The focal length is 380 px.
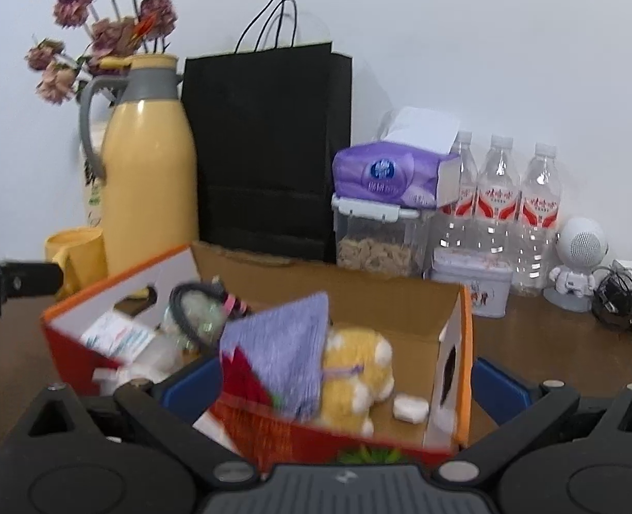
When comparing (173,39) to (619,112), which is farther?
(173,39)

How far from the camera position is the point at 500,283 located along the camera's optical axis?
43.2 cm

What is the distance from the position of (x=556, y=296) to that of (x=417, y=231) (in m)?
0.250

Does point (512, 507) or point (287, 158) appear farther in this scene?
point (287, 158)

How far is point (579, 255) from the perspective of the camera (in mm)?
447

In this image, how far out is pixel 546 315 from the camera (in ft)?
1.465

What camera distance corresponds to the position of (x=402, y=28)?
0.493m

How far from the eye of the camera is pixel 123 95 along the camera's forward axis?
0.409 m

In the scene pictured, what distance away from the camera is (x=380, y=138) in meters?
0.492

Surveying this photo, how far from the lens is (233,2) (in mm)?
561

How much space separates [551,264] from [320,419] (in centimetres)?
45.6

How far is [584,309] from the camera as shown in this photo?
1.497 ft

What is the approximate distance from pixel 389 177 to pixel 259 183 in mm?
189

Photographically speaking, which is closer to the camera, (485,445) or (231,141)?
(485,445)

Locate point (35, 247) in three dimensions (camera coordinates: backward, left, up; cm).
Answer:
(-94.9, 86.8, 3.6)

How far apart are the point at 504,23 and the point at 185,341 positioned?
23.02 inches

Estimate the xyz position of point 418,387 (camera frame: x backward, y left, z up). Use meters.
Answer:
(-0.314, -0.089, -0.114)

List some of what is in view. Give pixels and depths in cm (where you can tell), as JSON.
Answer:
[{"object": "small tin", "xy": [473, 283]}, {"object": "yellow plush toy", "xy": [358, 371], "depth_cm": 24.7}, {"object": "small white case", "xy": [410, 410], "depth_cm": 27.2}]
